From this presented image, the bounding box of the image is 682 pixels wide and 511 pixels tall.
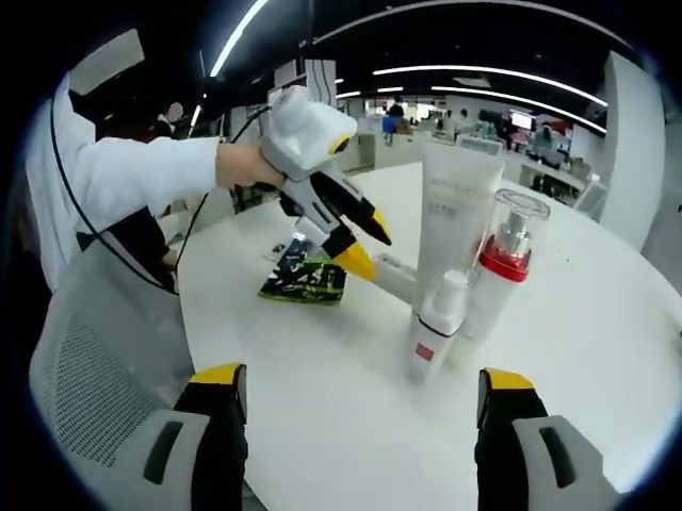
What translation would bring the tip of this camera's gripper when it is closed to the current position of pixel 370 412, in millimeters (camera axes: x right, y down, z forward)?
(2, 74, 40)

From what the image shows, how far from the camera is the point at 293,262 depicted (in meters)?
0.350

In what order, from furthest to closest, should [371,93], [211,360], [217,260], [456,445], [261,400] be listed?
[371,93]
[217,260]
[211,360]
[261,400]
[456,445]

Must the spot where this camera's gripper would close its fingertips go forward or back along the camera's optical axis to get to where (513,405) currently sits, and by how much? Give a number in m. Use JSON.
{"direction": "back", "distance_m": 0.069}

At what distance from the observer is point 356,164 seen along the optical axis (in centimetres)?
388.1

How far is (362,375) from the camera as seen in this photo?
0.655 feet

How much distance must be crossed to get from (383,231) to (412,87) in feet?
17.911

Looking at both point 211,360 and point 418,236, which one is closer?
point 211,360

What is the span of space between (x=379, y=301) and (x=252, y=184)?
0.679ft

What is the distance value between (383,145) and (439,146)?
3150 mm

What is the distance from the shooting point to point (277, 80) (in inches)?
127.40

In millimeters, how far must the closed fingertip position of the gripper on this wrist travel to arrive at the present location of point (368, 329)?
119

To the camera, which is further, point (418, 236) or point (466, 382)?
point (418, 236)

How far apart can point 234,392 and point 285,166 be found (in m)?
0.184

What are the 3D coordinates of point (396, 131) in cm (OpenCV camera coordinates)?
(57.0, -183.7, 265.2)

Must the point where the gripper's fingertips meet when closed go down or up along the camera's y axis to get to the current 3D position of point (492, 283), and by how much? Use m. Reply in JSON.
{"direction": "up", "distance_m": 0.043}

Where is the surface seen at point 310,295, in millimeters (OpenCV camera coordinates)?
(-59, 39, 291)

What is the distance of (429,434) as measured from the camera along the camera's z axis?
0.473 ft

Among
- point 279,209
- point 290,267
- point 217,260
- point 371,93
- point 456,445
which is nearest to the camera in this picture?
point 456,445

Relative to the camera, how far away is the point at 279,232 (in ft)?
1.462

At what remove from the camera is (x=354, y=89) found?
166.63 inches

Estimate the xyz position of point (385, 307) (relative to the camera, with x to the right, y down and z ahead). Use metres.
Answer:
(0.037, 0.051, 0.271)

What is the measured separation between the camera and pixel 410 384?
18.7 centimetres

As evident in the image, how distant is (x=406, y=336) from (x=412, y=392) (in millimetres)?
66

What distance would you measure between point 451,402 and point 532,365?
0.113m

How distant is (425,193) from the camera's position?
0.518 feet

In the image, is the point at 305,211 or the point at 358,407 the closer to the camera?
the point at 358,407
